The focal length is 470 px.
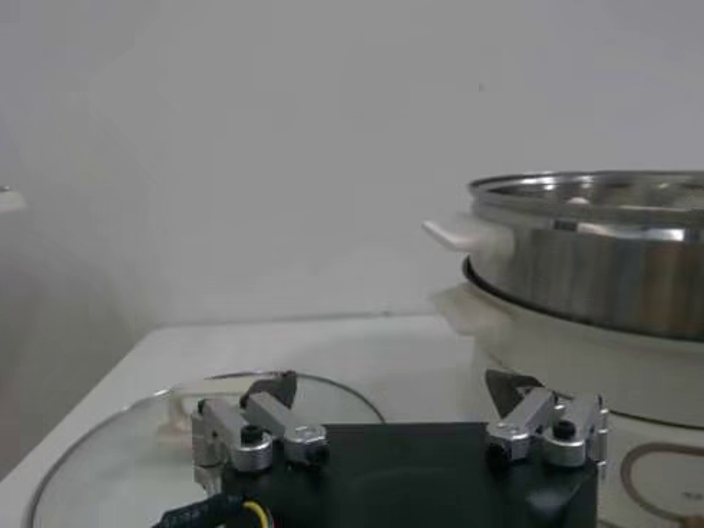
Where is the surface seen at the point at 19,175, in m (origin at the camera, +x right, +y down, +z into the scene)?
(-0.444, -0.118, 0.641)

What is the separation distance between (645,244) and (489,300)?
0.116m

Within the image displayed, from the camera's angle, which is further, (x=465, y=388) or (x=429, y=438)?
(x=465, y=388)

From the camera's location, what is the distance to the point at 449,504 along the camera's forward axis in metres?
0.129

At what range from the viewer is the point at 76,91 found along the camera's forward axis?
2.023ft

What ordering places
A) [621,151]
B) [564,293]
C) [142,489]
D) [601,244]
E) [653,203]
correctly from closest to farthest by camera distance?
[601,244] < [564,293] < [142,489] < [653,203] < [621,151]

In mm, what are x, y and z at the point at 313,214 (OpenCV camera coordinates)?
(-54, -69, 666)

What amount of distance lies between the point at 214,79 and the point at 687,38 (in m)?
0.637

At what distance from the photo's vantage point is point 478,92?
2.070 feet

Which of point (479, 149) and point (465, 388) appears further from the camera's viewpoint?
point (479, 149)

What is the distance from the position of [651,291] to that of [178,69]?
594 mm

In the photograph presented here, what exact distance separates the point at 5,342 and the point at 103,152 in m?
0.323

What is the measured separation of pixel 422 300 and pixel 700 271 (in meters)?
0.473

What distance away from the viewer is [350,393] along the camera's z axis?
1.606 ft

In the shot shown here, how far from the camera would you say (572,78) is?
2.064 ft

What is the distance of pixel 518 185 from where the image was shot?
46.1 centimetres

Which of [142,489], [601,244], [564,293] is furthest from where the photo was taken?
[142,489]

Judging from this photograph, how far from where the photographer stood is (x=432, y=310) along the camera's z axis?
70.5cm

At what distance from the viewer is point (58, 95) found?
0.618 m

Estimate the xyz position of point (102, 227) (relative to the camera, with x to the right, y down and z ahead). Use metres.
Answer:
(-0.345, -0.050, 0.663)

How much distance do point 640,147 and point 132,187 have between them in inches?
28.10

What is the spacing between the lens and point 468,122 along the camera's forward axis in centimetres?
64.1

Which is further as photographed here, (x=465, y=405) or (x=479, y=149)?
(x=479, y=149)
